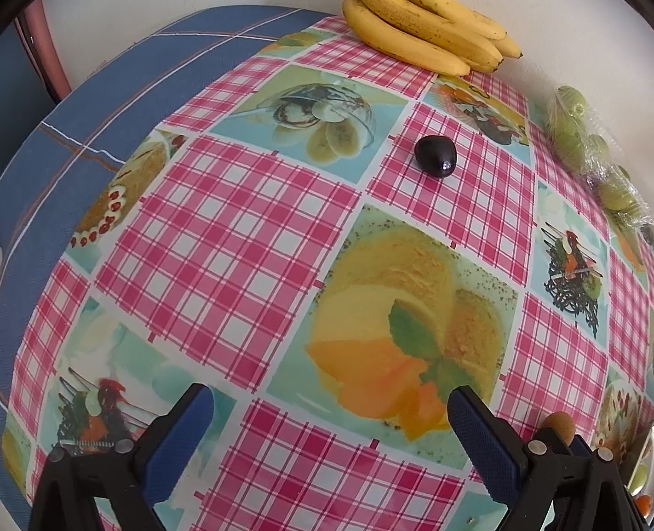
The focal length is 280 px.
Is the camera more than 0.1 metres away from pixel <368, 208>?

Yep.

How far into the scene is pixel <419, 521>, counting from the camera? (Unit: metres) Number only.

0.096

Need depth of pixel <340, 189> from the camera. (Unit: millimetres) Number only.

164

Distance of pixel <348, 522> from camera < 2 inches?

Nope.

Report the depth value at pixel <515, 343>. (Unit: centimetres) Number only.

13.9

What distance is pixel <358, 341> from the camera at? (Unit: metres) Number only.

0.132

